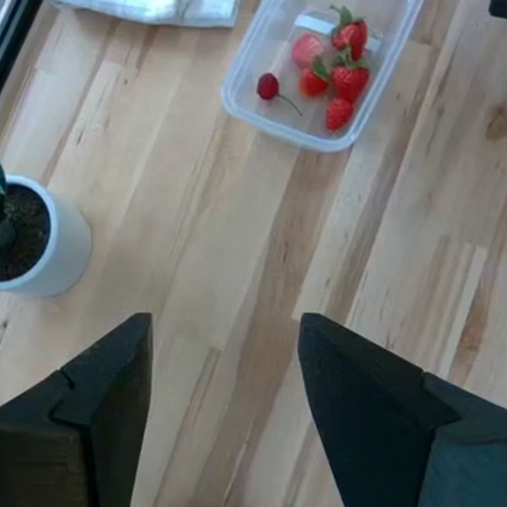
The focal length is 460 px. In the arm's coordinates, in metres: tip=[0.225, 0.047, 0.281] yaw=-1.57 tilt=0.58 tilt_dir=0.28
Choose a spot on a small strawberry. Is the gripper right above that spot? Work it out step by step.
Small strawberry: at (338, 114)
Where the gripper would land: (268, 347)
Offset right in the picture ≈ 0.070 m
Offset up in the picture ≈ 0.201 m
Picture right, in the arm's axes = (cos(yaw), sin(yaw)) = (cos(-1.57), sin(-1.57)) = (0.001, -1.000)
Picture up, in the arm's axes = (-sin(yaw), cos(yaw)) = (1.000, 0.001)
Move = offset right * picture right + offset up * picture up = 0.070 * (0.001, -1.000) + 0.201 * (1.000, 0.001) = (0.201, -0.070) m
New position = tip + move = (0.225, 0.047) + (0.201, -0.070) = (0.426, -0.023) m
Length of the move = sqrt(0.201^2 + (-0.070)^2) = 0.213 m
Lined up (within 0.02 m)? 0.213 >= 0.02, so no
